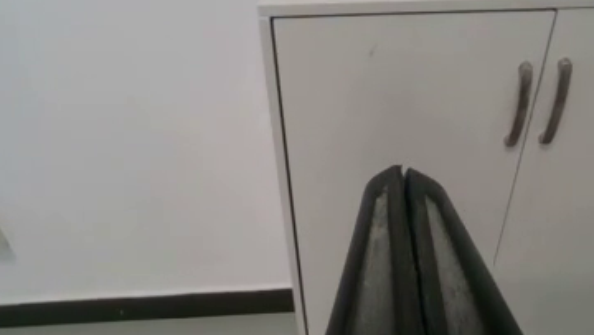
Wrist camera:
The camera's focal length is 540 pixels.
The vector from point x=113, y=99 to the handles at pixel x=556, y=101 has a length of 21.3 inches.
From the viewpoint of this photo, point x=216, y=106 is 28.9 inches away.
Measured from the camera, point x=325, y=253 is 21.6 inches away.
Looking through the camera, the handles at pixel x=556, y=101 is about 17.3 inches away.
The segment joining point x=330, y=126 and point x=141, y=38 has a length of 13.2 inches.
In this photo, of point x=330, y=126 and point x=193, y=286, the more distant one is point x=193, y=286.
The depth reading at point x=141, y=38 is 26.9 inches.
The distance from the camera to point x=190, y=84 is 28.2 inches.
